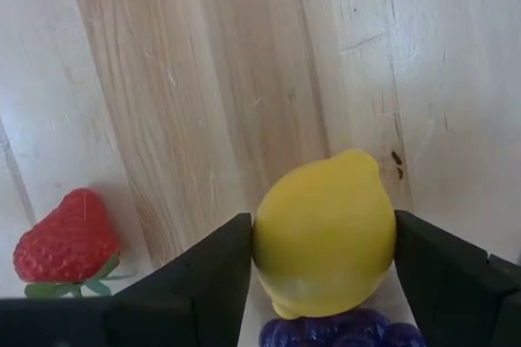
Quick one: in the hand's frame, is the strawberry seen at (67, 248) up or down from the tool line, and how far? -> Down: 9 mm
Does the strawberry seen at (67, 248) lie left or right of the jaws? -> Left
